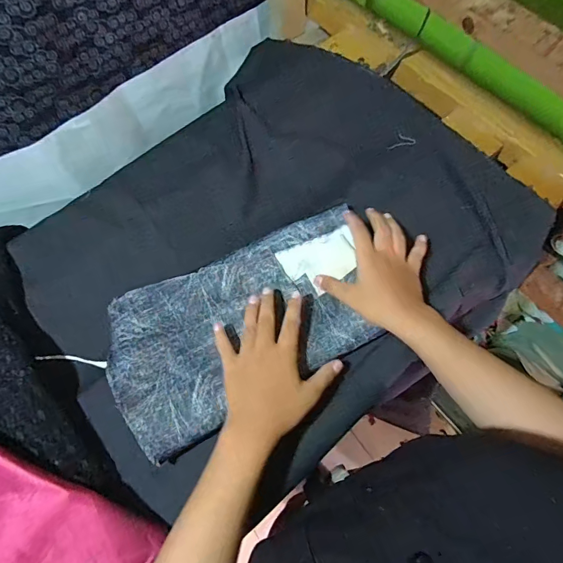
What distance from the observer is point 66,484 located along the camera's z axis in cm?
38.3

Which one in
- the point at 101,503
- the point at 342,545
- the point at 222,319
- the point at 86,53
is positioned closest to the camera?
the point at 342,545

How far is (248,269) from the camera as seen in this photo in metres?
0.492

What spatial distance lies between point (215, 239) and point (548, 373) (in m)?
0.571

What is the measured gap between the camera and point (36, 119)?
2.049 feet

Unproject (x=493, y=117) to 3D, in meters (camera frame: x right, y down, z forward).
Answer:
(0.301, -0.234, 0.568)

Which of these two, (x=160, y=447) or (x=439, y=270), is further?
(x=439, y=270)

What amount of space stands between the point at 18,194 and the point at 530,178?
85.5 cm

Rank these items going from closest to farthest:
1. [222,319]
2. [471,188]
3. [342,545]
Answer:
[342,545] < [222,319] < [471,188]

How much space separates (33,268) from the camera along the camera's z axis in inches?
19.91

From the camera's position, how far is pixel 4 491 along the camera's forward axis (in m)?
0.372

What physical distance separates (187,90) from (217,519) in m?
0.734

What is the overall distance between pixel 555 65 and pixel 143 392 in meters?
0.480

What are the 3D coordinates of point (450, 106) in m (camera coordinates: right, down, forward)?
(0.253, -0.262, 0.599)

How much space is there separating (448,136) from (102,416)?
579 millimetres

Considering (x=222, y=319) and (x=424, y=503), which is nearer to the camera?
(x=424, y=503)

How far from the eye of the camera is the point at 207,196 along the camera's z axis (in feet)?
1.862

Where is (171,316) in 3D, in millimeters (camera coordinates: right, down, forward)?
(-131, 42, 476)

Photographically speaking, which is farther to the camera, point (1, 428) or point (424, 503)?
point (1, 428)

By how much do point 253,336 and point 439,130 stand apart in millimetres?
404

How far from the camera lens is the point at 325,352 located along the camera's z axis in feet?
1.437

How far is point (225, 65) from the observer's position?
78.7 cm

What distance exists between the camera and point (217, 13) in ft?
2.304
